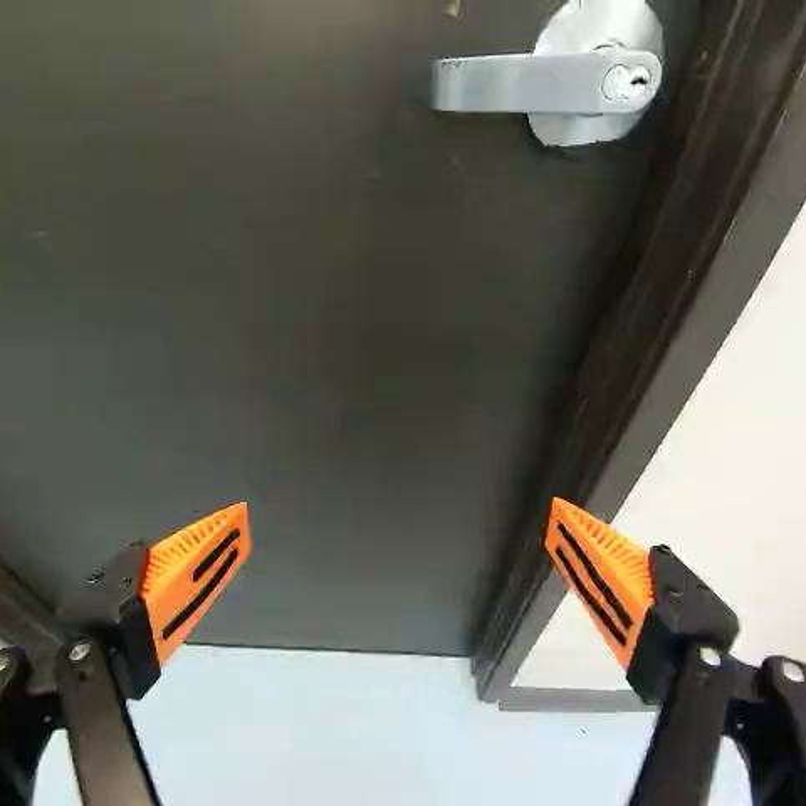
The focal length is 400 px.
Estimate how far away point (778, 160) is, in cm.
21.3
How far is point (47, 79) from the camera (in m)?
0.276
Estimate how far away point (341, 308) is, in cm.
37.6
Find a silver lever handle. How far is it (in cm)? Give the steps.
Pixel: (519, 83)
Opposite edges: (432, 73), (662, 73)
Size in the image = 662 - 432 = 230 px
Physical size ≈ 13.2 cm
Distance = focal length × physical size / size in the image = 400 × 13.2 / 230 = 23.0 cm
